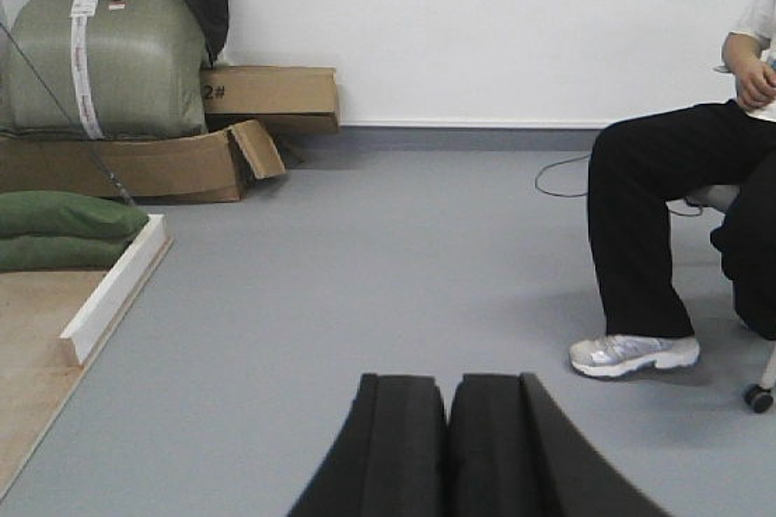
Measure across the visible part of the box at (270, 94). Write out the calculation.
Physical size ≈ 23.4 cm
Edge pixels: (270, 66), (270, 129)
Size in pixels = 129 − 66 = 63 px
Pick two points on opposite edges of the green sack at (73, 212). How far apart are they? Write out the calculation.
Physical size ≈ 11.8 cm
Edge pixels: (73, 236), (74, 194)
Size in pixels = √((74 − 73)² + (236 − 194)²) = 42 px
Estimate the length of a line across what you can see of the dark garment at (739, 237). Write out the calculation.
Physical size ≈ 44.7 cm
Edge pixels: (739, 312), (741, 111)
Size in pixels = √((741 − 739)² + (312 − 111)²) = 201 px
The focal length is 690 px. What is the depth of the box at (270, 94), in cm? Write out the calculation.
Distance = focal length × physical size / size in pixels = 690 × 23.4 / 63 = 256.3 cm
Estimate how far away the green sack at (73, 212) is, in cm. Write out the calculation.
Distance = focal length × physical size / size in pixels = 690 × 11.8 / 42 = 193.9 cm
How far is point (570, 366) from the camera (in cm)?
163.4
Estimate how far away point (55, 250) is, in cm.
191.0
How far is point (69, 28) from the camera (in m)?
2.207
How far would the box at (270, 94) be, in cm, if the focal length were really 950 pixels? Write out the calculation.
Distance = focal length × physical size / size in pixels = 950 × 23.4 / 63 = 352.9 cm
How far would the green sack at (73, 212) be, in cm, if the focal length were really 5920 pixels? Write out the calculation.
Distance = focal length × physical size / size in pixels = 5920 × 11.8 / 42 = 1663.2 cm
